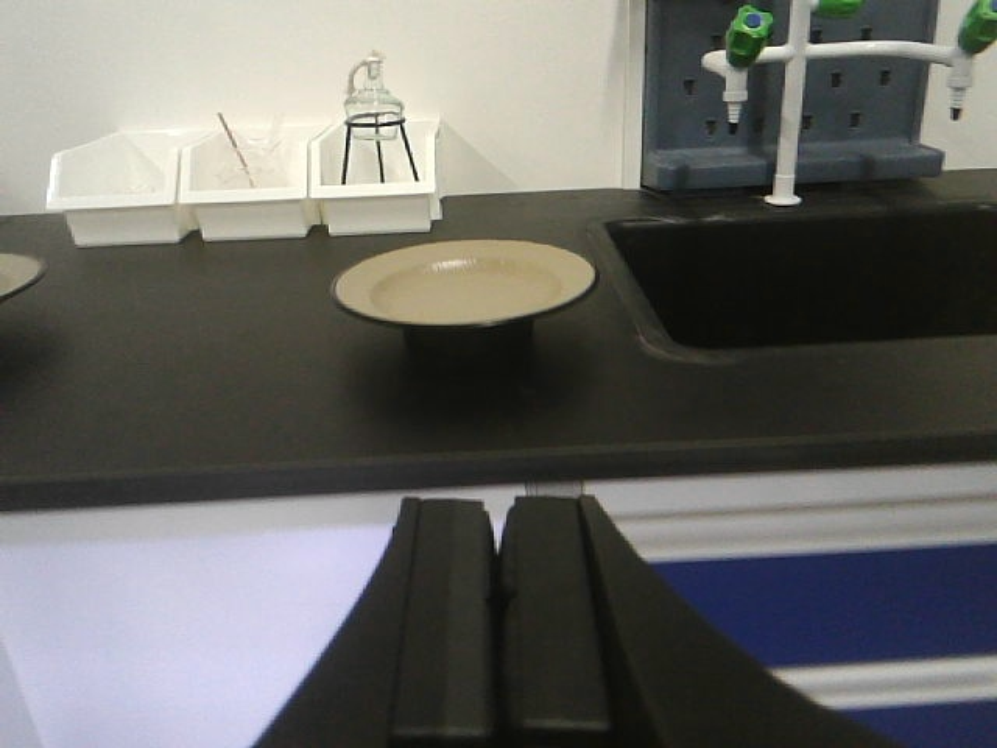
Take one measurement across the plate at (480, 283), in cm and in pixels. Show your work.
Real span ≈ 21.5 cm
Endpoints: (332, 283), (591, 283)
Apparent span = 591 - 332 = 259 px
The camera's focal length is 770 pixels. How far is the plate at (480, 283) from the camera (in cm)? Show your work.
Depth = focal length · real span / apparent span = 770 · 21.5 / 259 = 63.9 cm
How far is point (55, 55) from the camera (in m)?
1.091
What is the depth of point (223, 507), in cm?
50.0
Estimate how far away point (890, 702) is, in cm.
61.0
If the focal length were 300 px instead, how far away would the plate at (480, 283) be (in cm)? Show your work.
Depth = focal length · real span / apparent span = 300 · 21.5 / 259 = 24.9 cm
